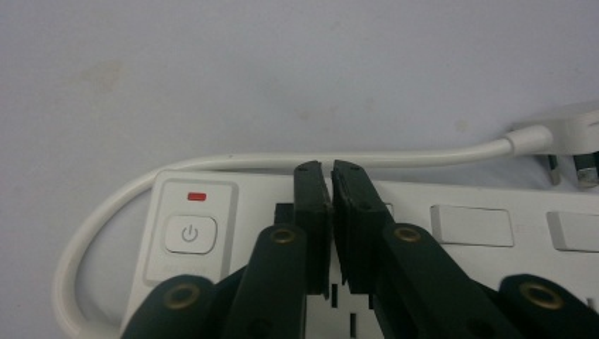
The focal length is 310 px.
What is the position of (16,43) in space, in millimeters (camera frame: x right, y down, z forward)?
(-158, -71, 171)

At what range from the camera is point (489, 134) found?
0.155 metres

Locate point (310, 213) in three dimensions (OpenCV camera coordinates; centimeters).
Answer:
(0.3, 1.1, 7.7)

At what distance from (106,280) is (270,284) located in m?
0.106

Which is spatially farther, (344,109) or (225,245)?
(344,109)

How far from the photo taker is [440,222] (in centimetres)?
11.2

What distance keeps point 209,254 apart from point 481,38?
187 mm

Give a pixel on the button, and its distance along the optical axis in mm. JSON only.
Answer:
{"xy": [190, 233], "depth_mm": 111}

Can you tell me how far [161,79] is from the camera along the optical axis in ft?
0.538

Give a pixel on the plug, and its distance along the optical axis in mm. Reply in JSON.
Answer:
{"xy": [572, 151], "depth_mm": 123}

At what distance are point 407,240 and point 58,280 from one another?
0.137 metres

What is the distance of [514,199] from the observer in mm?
116

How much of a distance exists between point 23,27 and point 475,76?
0.844 feet

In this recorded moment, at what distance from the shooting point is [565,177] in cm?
14.4

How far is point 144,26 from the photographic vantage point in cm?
17.7

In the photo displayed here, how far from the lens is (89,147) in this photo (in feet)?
0.491

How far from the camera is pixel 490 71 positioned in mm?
169

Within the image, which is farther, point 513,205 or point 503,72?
point 503,72

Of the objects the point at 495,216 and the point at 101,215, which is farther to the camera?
the point at 101,215
